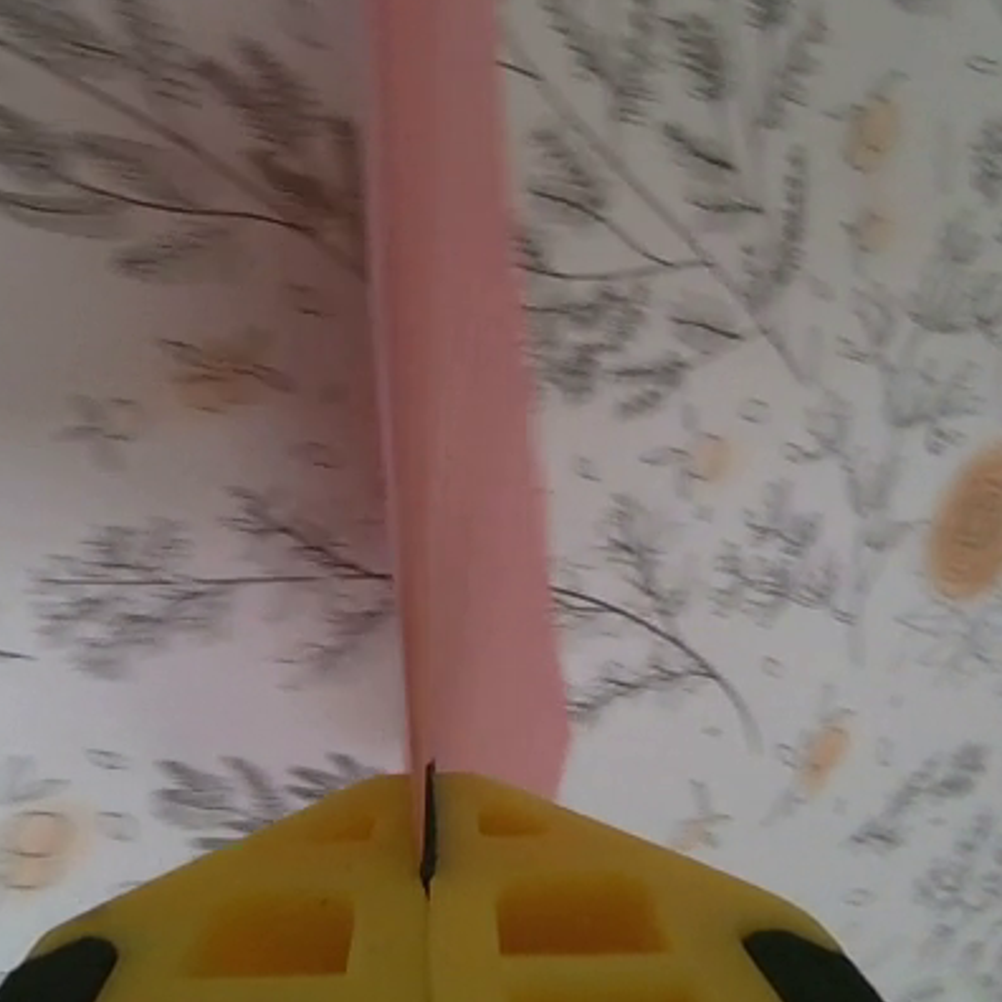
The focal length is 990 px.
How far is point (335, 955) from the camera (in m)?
0.07
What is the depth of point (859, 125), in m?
0.18
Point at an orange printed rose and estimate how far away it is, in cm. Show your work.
Location: (988, 507)
Opposite edges: (962, 599), (1000, 447)
Apparent span = √((1000 − 962)² + (599 − 447)²) = 157 px
Real span ≈ 3.9 cm
Depth = focal length × real span ÷ apparent span = 990 × 3.9 ÷ 157 = 24.6 cm
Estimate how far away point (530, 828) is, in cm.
7.8
